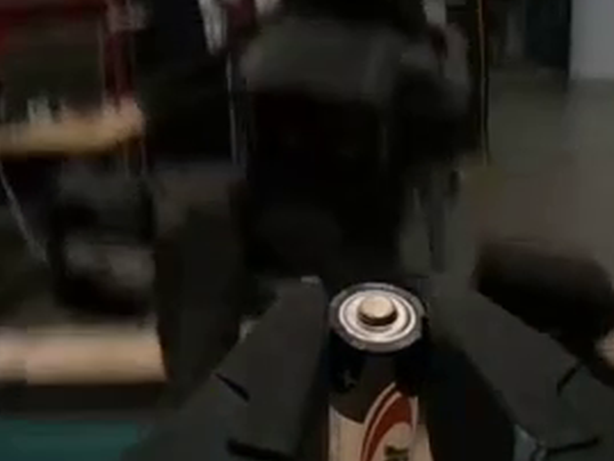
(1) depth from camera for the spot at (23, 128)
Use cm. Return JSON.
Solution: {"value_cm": 248.9}
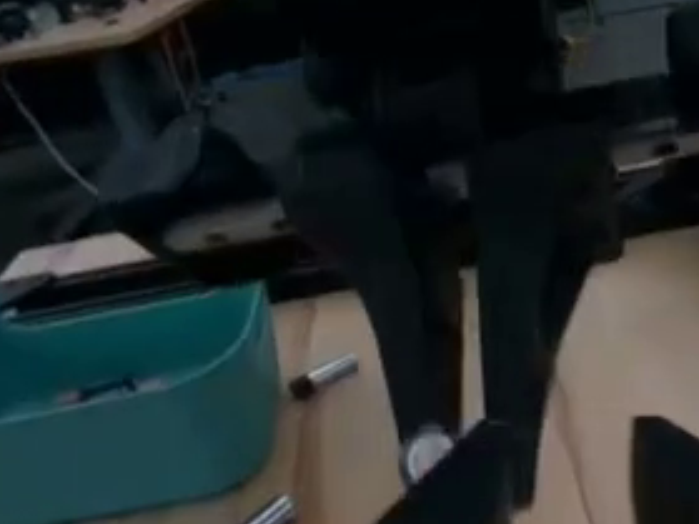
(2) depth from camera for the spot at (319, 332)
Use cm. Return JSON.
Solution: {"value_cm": 53.7}
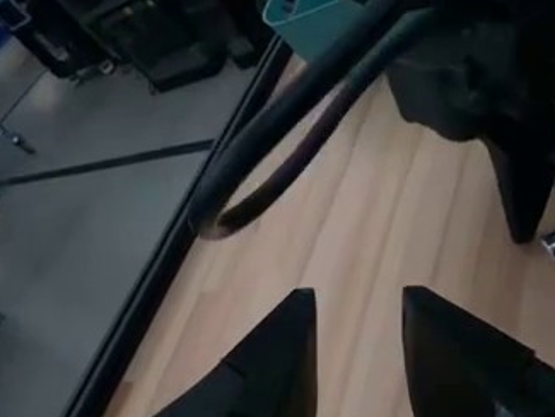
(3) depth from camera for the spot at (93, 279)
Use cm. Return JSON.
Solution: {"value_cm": 223.3}
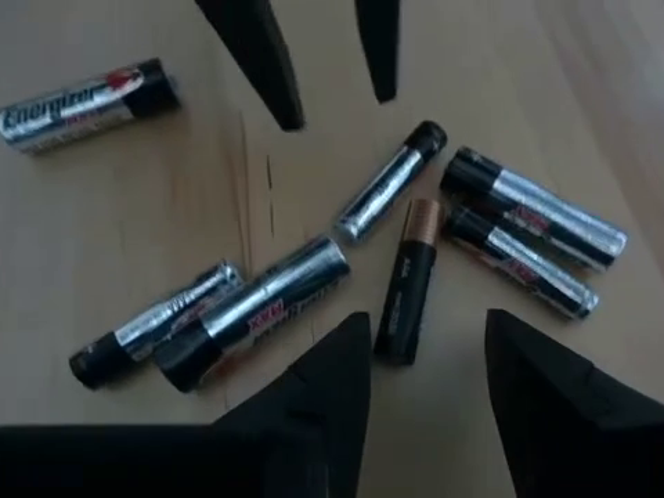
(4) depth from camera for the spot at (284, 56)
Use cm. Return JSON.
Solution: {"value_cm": 9.3}
